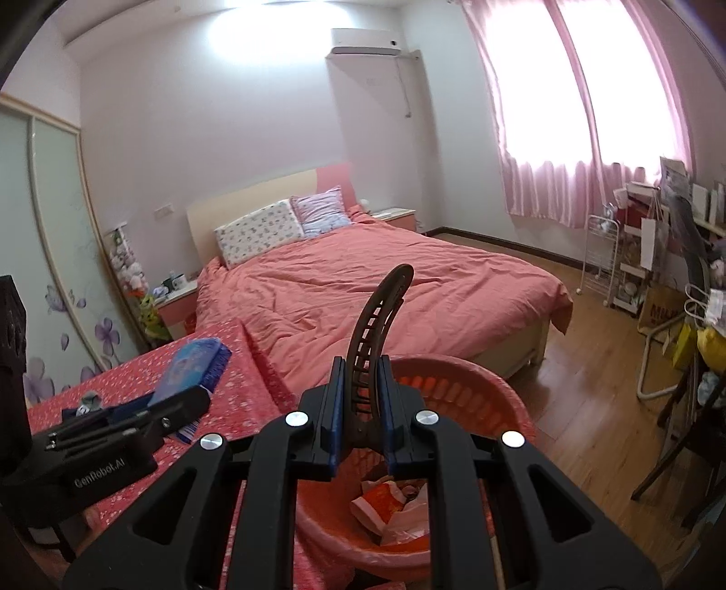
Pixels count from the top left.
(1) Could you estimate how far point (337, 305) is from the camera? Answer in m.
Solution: Approximately 1.099m.
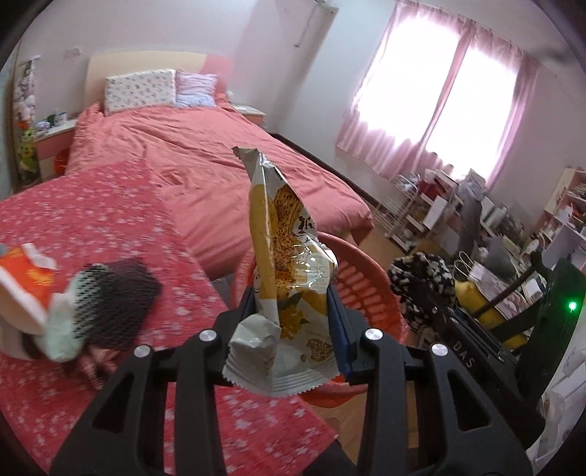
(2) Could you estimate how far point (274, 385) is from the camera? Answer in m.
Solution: Approximately 0.080m.
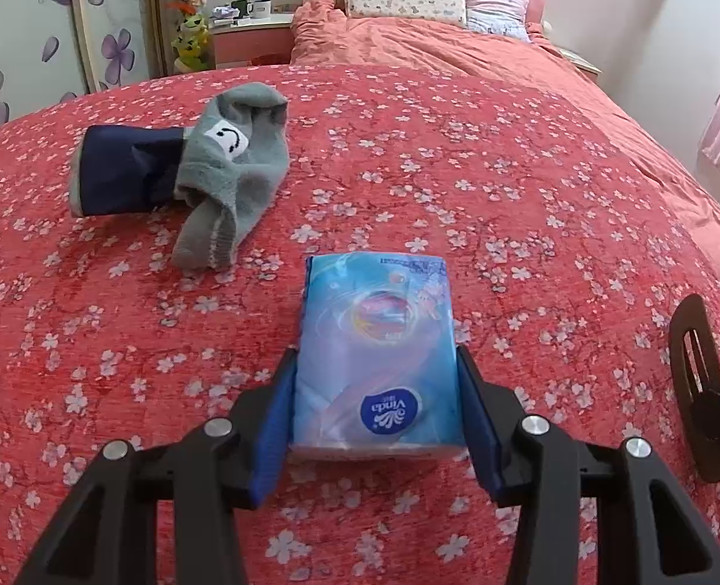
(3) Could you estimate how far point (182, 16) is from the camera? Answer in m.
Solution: Approximately 1.347m.
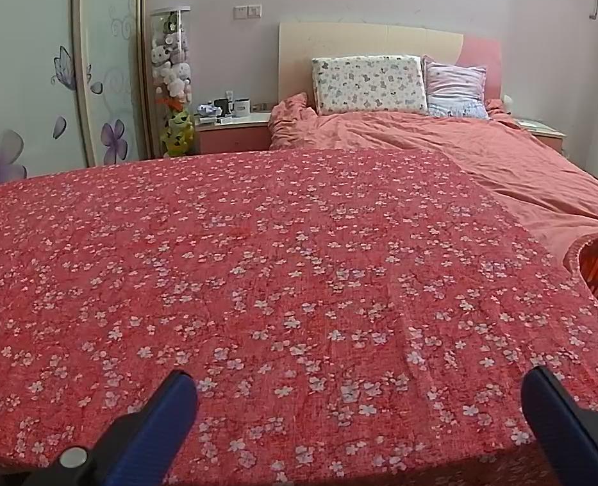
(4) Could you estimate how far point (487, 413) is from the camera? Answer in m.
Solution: Approximately 0.210m.
